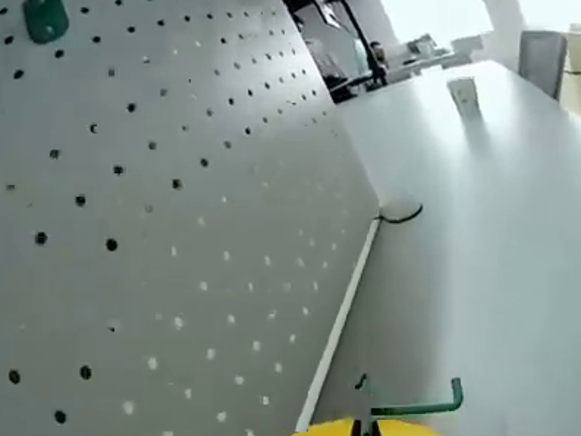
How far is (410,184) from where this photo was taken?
430 mm

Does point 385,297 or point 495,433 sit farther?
point 385,297

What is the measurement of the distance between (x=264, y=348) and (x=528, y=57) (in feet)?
3.575

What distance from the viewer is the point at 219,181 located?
192mm

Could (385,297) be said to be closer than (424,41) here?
Yes

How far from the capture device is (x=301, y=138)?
27.8 cm

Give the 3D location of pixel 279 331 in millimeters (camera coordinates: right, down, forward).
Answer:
(-9, 76, 202)

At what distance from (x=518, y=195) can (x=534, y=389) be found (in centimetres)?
23.6

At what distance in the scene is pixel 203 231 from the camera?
17.4 centimetres

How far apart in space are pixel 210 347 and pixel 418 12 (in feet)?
18.788

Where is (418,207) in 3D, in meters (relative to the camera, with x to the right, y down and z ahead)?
(0.156, -0.016, 0.359)

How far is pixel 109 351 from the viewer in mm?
113

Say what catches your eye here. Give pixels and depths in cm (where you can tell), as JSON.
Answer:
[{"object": "white pegboard", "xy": [135, 267], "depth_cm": 13.5}, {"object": "green wire hook", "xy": [420, 408]}, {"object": "white table", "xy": [546, 282], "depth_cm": 17.5}, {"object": "small black cable", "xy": [407, 219]}]

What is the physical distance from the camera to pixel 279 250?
0.223 metres

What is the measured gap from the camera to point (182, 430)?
0.125m

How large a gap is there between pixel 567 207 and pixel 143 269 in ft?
1.174

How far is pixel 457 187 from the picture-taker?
0.361 metres

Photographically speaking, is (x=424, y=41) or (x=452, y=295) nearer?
(x=452, y=295)
